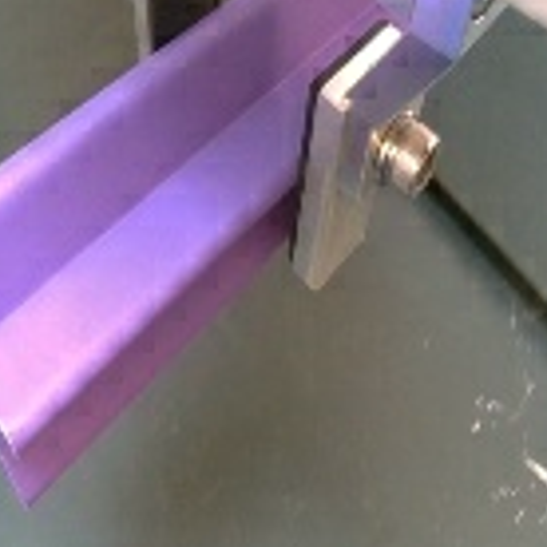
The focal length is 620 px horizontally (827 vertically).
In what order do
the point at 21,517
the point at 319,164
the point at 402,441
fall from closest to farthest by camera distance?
1. the point at 319,164
2. the point at 21,517
3. the point at 402,441

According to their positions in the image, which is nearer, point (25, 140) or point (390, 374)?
point (25, 140)

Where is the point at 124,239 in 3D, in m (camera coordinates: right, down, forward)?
(-0.029, -0.005, 0.119)

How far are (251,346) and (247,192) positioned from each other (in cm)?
12.9

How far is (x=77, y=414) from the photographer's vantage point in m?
0.110

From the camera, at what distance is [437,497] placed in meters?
0.227

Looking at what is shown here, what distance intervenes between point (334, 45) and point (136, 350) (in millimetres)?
87

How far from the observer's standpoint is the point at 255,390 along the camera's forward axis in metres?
0.243

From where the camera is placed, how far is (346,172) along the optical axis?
0.396 ft

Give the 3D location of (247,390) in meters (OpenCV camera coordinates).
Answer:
(-0.010, 0.034, 0.243)

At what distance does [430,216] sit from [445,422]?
0.079 m

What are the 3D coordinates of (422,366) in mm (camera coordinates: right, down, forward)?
(58, 28, 252)

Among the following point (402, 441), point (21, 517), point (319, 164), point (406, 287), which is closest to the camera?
point (319, 164)

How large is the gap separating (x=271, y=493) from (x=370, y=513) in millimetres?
35

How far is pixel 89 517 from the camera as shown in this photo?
0.705 ft

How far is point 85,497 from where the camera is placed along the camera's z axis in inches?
8.60

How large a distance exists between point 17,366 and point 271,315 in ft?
0.533

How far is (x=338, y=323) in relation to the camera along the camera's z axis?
260 millimetres

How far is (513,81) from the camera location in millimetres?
274

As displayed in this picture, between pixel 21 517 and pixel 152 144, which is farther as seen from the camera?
pixel 21 517

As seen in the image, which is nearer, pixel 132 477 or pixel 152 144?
pixel 152 144

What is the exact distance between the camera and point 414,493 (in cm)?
22.7

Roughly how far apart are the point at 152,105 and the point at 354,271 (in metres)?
0.163
